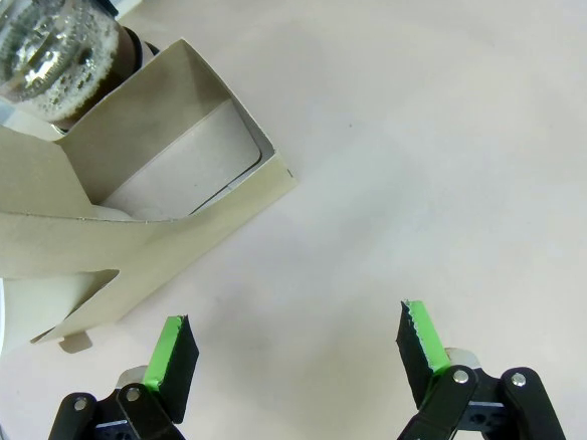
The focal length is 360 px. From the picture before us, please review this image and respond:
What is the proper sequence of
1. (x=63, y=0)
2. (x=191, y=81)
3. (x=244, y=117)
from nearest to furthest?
(x=63, y=0) → (x=191, y=81) → (x=244, y=117)

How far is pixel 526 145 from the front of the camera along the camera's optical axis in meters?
0.228

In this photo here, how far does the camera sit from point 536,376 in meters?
0.081

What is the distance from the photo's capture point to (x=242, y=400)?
241 millimetres

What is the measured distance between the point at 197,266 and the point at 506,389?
0.218 meters

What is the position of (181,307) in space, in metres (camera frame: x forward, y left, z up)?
(0.255, 0.082, -0.065)

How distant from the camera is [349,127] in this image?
0.250 metres

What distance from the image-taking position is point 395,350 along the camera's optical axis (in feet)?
0.754

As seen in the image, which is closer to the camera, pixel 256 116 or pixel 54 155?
pixel 54 155

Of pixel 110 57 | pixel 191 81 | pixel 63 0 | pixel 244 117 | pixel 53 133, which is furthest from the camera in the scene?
pixel 53 133

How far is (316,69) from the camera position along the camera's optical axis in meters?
0.258

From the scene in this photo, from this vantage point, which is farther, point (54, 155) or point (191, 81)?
point (191, 81)

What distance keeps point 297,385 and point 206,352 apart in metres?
0.070

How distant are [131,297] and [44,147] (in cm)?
11.6

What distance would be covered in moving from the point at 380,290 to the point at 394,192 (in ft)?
0.220

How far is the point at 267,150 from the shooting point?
0.247 metres

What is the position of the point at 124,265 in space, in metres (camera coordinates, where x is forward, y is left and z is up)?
(0.175, 0.088, -0.024)

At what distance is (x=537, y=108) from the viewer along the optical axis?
0.229 m

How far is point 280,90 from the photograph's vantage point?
0.260 meters

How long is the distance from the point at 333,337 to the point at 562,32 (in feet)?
1.069

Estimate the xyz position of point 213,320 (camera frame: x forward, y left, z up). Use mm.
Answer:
(251, 57, -72)

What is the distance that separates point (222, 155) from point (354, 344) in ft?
0.536

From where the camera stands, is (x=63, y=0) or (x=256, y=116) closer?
(x=63, y=0)
